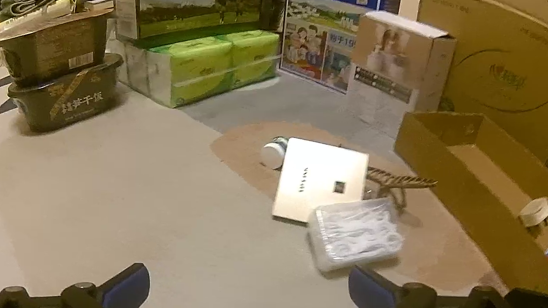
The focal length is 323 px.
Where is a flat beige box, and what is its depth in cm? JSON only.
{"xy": [323, 179], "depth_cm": 32.6}
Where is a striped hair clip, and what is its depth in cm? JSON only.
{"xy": [397, 180], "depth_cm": 32.5}
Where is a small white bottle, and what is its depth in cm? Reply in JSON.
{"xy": [274, 152], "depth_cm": 38.4}
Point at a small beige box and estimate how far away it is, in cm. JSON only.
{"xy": [401, 62], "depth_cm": 42.2}
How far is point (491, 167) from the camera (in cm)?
44.2
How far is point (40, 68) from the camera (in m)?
0.384
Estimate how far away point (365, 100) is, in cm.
50.4
